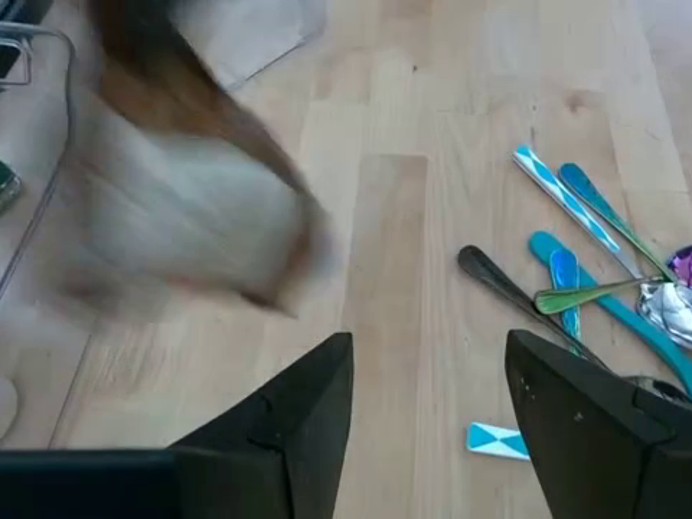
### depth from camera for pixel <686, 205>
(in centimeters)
30.2 cm

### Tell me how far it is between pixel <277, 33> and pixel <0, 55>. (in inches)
8.8 in

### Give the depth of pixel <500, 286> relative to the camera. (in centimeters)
28.0 cm

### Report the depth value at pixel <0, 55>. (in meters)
0.399 m

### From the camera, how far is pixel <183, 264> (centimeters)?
30.8 cm

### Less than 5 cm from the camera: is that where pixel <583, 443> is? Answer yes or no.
No

